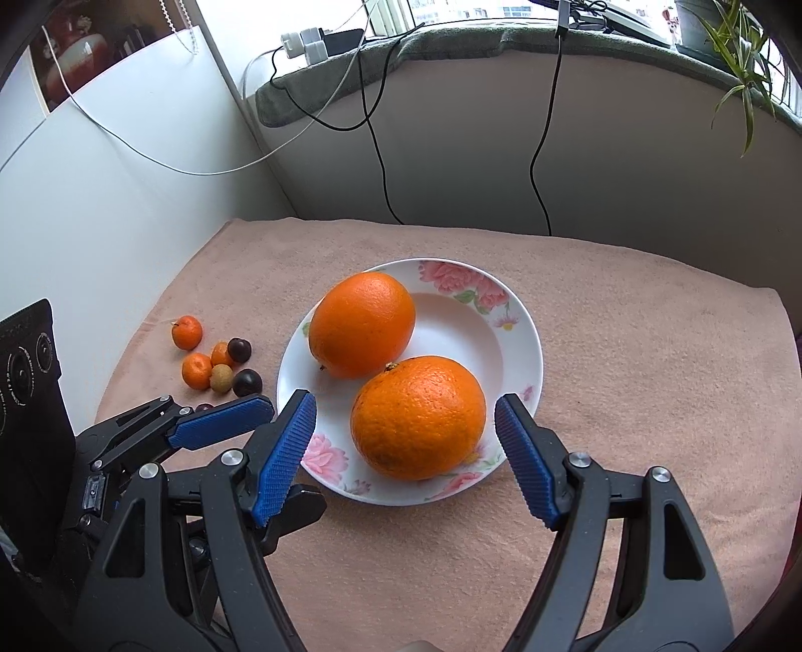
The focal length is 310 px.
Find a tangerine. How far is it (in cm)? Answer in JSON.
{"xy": [419, 417], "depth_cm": 12.6}
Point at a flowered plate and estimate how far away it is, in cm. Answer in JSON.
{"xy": [471, 320], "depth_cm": 21.3}
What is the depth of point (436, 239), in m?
0.296
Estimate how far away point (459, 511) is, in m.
0.152
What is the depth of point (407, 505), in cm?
13.6
